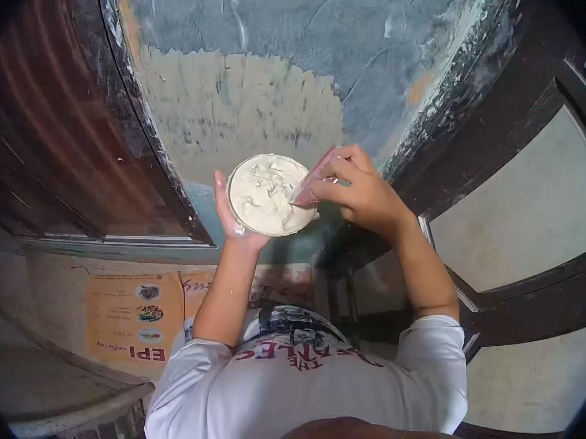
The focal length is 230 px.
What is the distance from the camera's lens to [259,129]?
448 mm

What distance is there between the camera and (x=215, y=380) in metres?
0.23

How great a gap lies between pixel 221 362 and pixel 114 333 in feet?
5.16

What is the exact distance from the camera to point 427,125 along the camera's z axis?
1.251 feet

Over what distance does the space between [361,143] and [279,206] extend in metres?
0.29

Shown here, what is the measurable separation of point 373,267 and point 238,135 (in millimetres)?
693

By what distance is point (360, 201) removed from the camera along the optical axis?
0.26m

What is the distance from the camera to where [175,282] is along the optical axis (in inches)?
52.73

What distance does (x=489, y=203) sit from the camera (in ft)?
1.16

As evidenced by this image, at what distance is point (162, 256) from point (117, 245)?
31.3cm

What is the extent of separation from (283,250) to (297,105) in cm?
111.4

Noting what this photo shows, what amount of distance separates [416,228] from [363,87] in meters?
0.27

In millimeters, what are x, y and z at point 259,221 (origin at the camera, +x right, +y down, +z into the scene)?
(-51, 3, 339)

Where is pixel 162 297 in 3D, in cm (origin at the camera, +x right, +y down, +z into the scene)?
(-90.9, 54.5, 131.1)

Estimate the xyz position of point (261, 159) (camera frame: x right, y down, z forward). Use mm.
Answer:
(-54, -105, 384)

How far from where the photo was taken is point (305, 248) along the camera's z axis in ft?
4.66

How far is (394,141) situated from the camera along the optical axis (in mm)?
489

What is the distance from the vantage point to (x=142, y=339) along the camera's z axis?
1.16m
